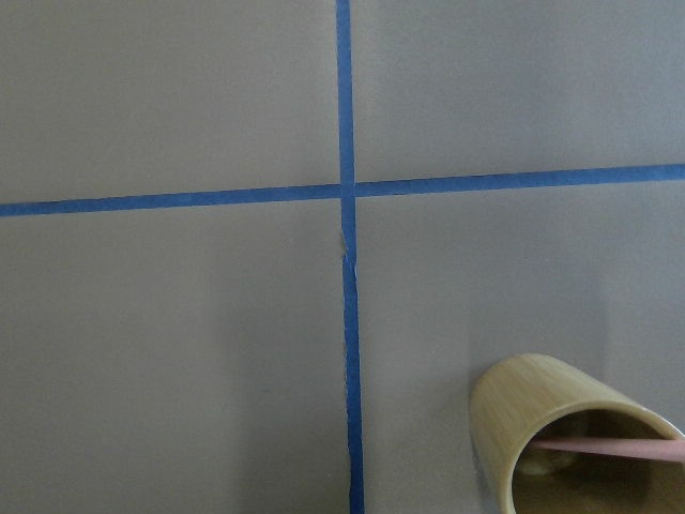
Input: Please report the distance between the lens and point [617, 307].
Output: 32.1cm.
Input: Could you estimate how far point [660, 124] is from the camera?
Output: 32.1cm.
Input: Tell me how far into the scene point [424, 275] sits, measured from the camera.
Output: 33.8cm.
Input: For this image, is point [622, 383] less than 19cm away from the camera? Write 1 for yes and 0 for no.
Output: 0
